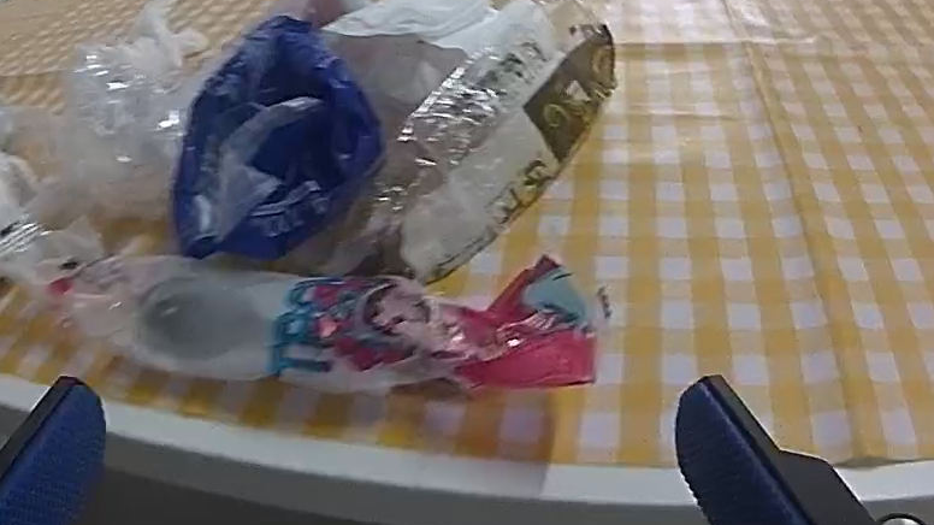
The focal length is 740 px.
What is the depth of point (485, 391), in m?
0.204
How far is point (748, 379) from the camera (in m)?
0.186
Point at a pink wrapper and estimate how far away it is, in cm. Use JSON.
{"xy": [396, 334], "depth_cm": 19.7}
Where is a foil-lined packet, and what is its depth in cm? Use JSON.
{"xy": [516, 133], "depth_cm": 27.2}
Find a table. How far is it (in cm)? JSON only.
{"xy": [637, 508], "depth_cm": 16.3}
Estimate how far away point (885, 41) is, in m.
0.341
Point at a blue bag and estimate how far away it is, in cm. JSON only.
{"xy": [276, 145], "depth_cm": 24.4}
